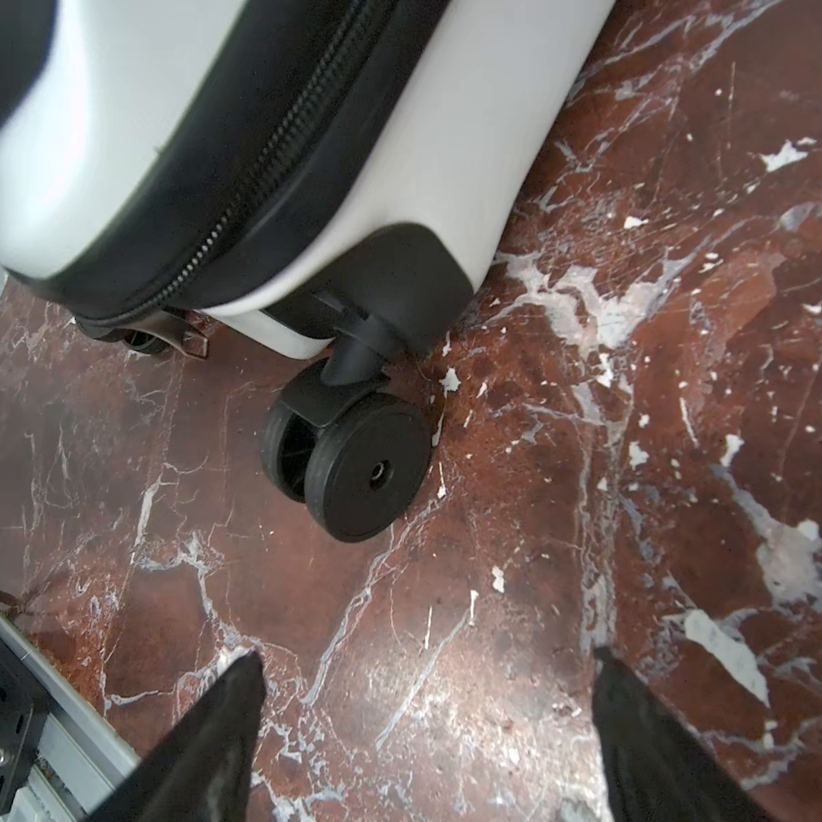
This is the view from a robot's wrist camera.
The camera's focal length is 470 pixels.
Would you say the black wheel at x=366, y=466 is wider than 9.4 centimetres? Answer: No.
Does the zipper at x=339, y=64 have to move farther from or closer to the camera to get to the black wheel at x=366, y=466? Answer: Farther.
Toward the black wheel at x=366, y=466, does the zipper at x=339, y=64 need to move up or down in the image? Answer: Down.
